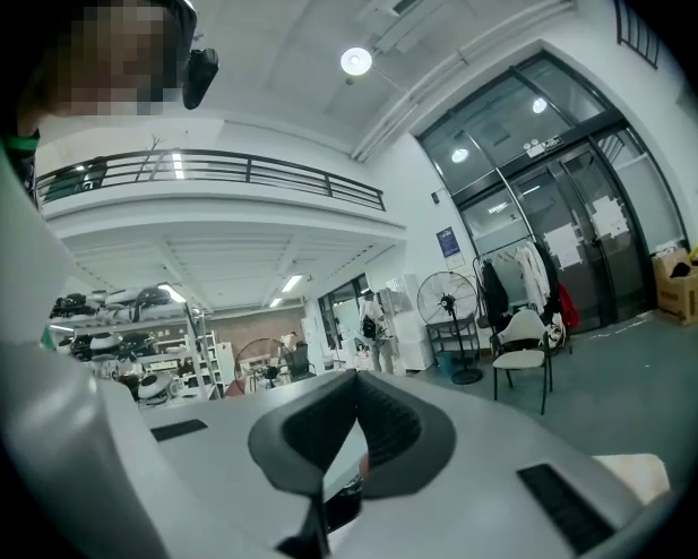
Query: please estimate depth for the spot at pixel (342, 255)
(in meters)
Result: 4.154 meters
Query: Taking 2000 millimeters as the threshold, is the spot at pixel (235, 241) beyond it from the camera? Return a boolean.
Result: true
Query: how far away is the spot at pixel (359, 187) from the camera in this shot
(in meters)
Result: 3.434 meters
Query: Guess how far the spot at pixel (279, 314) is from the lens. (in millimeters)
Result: 6202 millimeters
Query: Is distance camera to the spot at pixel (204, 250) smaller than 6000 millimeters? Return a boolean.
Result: true
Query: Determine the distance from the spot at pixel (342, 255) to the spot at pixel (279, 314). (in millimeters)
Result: 3728 millimeters
